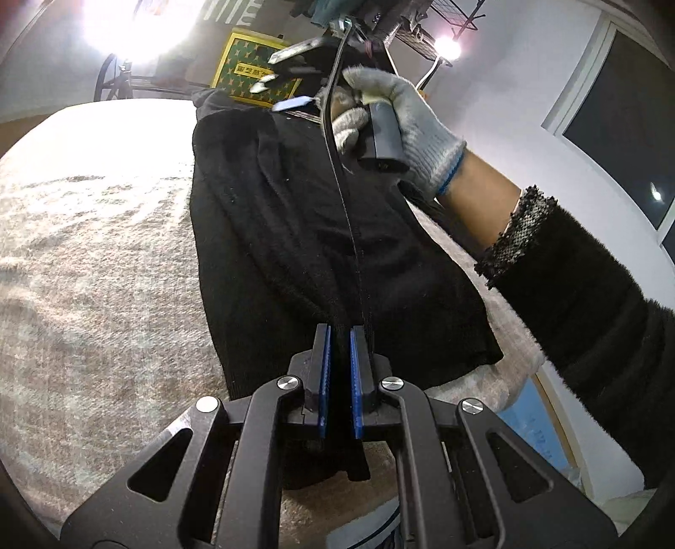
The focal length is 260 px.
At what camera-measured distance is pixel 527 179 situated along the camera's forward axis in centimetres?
99.7

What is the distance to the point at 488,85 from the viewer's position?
1.108 meters

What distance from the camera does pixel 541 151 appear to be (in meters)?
0.908

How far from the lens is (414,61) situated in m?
1.144

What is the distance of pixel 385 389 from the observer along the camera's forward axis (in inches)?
3.03

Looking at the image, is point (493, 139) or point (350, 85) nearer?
point (350, 85)

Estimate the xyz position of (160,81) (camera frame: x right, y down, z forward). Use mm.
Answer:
(-702, -738, 644)

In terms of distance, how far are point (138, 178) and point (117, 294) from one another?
0.152 m

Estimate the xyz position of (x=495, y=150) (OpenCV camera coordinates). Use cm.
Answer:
(88.6, -65.2, 114.6)

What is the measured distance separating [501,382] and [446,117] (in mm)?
1735

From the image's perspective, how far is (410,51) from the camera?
1.093m

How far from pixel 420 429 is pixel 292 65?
282mm

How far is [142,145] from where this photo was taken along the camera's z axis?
0.795ft

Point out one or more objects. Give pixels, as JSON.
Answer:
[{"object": "beige textured cover", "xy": [85, 254]}, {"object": "black knit garment", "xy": [304, 237]}, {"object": "window", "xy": [625, 135]}]

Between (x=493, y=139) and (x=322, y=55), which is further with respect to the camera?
(x=493, y=139)

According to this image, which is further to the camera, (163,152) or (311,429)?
(163,152)

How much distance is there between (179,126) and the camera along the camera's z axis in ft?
1.033
